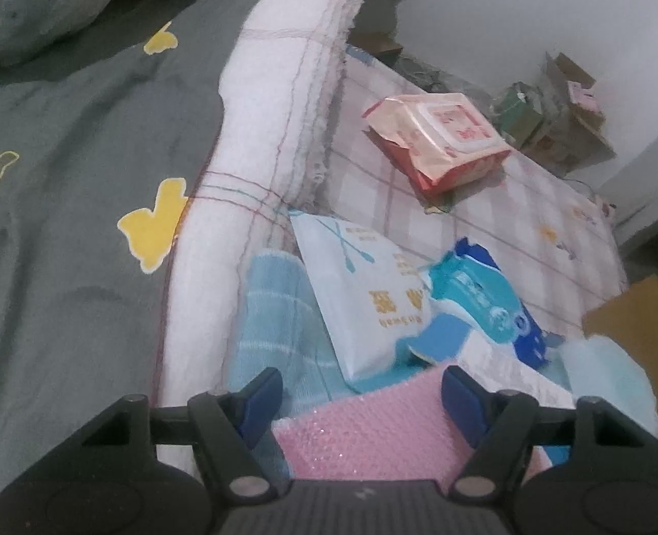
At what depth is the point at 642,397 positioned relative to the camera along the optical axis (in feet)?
0.686

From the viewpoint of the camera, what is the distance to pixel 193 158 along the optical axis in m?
0.231

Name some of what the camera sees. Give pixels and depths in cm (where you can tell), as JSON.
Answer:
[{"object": "blue wipes pack", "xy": [483, 295], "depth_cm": 27.4}, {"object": "checked mat", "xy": [539, 224], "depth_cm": 45.4}, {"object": "grey bedsheet", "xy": [63, 193], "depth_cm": 18.9}, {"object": "red wipes pack", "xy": [437, 139], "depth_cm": 35.5}, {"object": "pink sponge", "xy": [365, 441]}, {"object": "white wipes pack", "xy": [365, 285], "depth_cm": 23.1}]

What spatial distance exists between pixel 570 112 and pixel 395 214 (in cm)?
149.9

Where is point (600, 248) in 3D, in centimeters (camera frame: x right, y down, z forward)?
(43.6, -3.6, 50.6)

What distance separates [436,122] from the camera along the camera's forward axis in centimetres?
36.9

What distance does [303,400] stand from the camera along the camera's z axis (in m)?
0.173

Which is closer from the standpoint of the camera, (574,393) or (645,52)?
(574,393)

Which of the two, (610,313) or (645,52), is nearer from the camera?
(610,313)

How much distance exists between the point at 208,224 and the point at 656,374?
423mm

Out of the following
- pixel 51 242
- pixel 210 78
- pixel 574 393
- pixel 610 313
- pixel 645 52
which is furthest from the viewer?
pixel 645 52

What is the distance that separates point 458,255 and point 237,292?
18.7cm

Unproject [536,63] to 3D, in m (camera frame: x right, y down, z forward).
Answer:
(0.991, -1.032, 1.490)

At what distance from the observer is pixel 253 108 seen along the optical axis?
0.268 metres

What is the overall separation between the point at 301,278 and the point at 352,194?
5.70 inches

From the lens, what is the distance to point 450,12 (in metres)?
1.409

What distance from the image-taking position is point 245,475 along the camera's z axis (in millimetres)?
63

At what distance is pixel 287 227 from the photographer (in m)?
0.241
